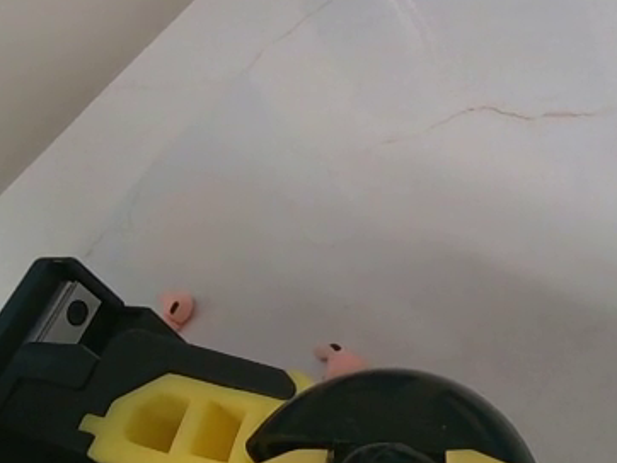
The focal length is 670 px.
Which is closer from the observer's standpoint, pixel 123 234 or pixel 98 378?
pixel 98 378

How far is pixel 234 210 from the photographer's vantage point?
418mm

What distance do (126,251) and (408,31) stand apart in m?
0.235

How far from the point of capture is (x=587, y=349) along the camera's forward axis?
240 mm

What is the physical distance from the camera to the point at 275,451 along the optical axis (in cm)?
10.5

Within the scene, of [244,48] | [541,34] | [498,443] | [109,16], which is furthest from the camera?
[109,16]

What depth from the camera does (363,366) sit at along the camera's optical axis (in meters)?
0.285

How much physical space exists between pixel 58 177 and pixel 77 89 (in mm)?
160

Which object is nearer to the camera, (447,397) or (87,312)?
(447,397)

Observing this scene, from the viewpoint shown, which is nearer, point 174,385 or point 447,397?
point 447,397

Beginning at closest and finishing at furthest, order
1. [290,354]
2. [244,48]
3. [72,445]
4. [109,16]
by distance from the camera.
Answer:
[72,445], [290,354], [244,48], [109,16]

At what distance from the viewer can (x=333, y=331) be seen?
0.315m

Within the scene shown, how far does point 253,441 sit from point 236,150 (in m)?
0.364

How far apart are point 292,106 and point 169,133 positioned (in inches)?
4.65

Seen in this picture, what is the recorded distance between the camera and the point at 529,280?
0.895 feet

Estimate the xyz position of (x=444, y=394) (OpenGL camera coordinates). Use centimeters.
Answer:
(2.1, -2.5, -10.1)

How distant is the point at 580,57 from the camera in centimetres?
33.6

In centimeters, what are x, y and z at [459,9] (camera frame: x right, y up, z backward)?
(9.6, 14.2, -42.2)

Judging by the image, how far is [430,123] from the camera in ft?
1.209

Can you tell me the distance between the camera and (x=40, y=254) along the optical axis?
520 mm

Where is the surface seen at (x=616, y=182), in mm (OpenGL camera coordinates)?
(133, 21, -278)

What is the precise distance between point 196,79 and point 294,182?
0.204 m

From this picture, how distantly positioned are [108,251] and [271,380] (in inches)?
14.26
